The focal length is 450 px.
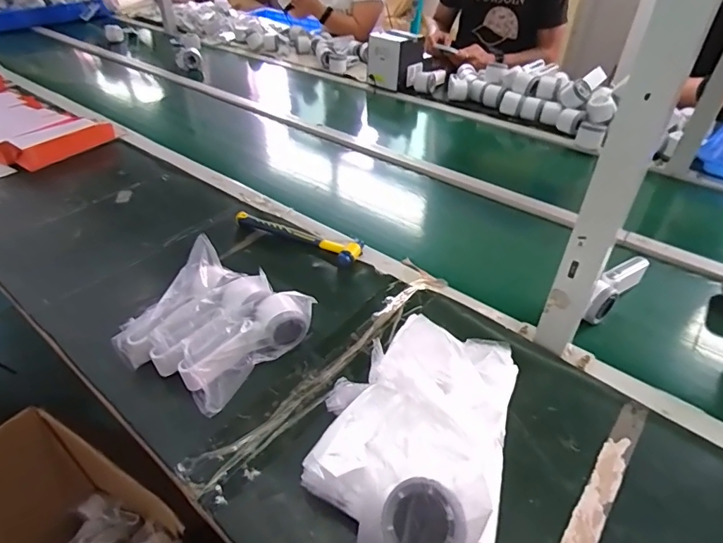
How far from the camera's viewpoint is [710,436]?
509 millimetres

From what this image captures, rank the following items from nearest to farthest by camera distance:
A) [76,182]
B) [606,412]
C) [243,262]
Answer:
[606,412], [243,262], [76,182]

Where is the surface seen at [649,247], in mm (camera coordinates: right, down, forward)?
(507, -42, 800)

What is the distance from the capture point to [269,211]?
88.3 cm

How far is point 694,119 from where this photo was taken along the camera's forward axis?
0.967 meters

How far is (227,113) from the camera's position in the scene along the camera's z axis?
1464 millimetres

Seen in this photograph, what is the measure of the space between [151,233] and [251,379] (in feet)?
1.333

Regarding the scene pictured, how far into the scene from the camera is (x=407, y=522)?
313 millimetres

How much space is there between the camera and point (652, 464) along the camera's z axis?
1.591 ft

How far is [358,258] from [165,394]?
0.358 metres

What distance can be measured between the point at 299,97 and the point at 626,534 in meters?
1.948

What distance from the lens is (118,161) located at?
1021 mm

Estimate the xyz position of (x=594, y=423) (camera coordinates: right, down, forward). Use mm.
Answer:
(265, 173, 518)

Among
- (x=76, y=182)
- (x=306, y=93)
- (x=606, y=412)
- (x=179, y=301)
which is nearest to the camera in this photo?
(x=606, y=412)

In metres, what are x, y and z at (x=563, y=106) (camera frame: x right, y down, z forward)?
(0.512, -0.419, 1.153)

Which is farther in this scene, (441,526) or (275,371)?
(275,371)

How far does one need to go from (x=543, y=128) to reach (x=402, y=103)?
45.4 cm

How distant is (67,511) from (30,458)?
160 millimetres

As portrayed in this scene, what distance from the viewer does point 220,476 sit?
0.471 metres

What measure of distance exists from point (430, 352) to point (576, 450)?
190 millimetres

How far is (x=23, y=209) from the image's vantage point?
86.8 cm

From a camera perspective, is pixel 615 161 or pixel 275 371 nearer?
pixel 615 161

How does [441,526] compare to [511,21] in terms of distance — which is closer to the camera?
[441,526]
